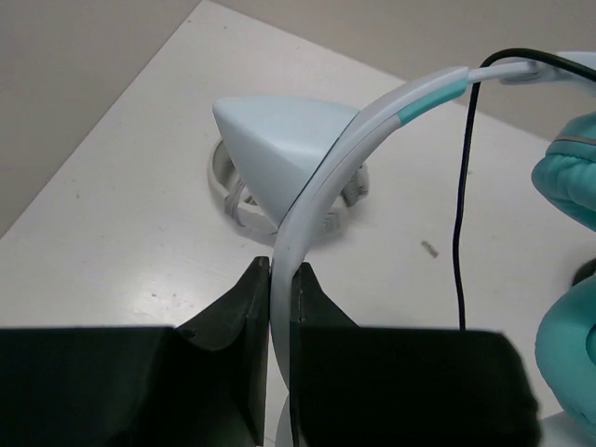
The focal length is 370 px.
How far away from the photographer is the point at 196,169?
1.807 ft

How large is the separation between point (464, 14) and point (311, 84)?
25.8 cm

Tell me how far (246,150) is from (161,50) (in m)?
0.624

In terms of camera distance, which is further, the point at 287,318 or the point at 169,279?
the point at 169,279

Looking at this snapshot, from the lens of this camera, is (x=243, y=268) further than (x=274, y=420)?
Yes

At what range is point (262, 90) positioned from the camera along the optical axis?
0.627 m

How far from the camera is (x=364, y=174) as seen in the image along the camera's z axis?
0.479 meters

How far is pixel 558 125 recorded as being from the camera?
63.7 centimetres

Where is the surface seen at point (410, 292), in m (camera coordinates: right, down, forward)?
(0.159, 0.093, 0.518)

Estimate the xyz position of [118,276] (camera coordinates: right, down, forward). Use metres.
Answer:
(-0.234, 0.064, 0.474)

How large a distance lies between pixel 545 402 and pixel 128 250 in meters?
0.591

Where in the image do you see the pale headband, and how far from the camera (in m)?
[328, 182], 0.118 m

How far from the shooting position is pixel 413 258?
0.539 metres

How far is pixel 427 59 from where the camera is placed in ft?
2.065

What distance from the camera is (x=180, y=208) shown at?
523 millimetres

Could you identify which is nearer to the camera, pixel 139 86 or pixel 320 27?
pixel 139 86

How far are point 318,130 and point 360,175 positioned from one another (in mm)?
365

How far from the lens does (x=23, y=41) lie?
403 millimetres
